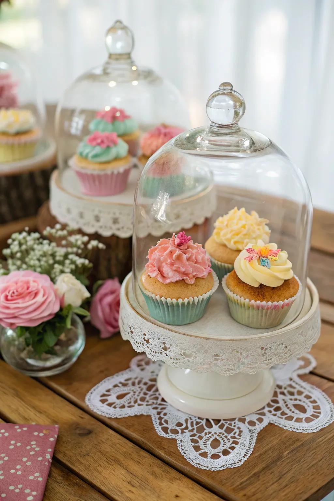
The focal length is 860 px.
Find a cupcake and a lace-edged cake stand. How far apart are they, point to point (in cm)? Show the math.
Cupcake: pixel (177, 280), depth: about 75.9 cm
Lace-edged cake stand: pixel (217, 353), depth: about 73.8 cm
Difference across the image: about 7.0 cm
Depth difference = 75.9 - 73.8 = 2.1 cm
Distance = sqrt(difference across the image^2 + depth difference^2) = sqrt(7.0^2 + 2.1^2) = 7.3 cm
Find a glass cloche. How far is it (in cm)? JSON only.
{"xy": [232, 226], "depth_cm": 82.5}
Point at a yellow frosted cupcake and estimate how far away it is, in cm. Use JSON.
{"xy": [261, 286], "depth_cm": 76.0}
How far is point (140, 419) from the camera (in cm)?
79.8
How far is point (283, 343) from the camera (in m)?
0.75
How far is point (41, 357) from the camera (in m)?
0.86
